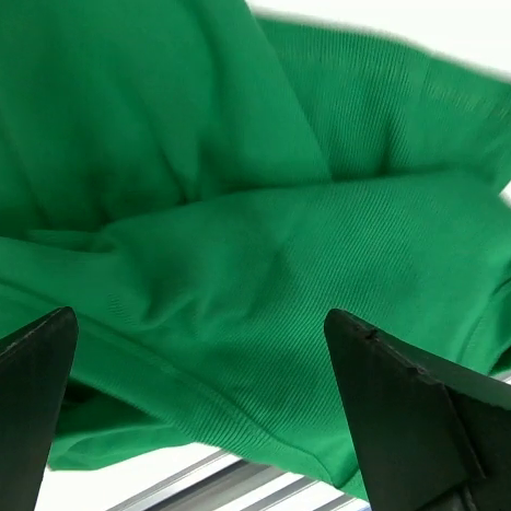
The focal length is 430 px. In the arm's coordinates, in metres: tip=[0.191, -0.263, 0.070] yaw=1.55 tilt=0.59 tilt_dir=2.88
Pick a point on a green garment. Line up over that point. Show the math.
Green garment: pixel (199, 174)
Spot straight below the gripper: (194, 295)
Error right in the image ≈ 0.004 m
Error up in the image ≈ 0.046 m
Image right, in the arm's axes = (cos(yaw), sin(yaw)) = (cos(1.55), sin(1.55)) = (0.021, 1.000)
Image up, in the arm's axes = (-sin(yaw), cos(yaw)) = (-1.000, 0.021)
Move = error right × image right + error up × image up = 0.004 × (0.021, 1.000) + 0.046 × (-1.000, 0.021) = (-0.046, 0.005) m
New position = tip + move = (0.191, -0.263) + (-0.046, 0.005) = (0.145, -0.258) m
Distance to move = √((-0.046)² + 0.005²) = 0.046 m
Lined up already (within 0.02 m)? 0.046 ≥ 0.02, so no
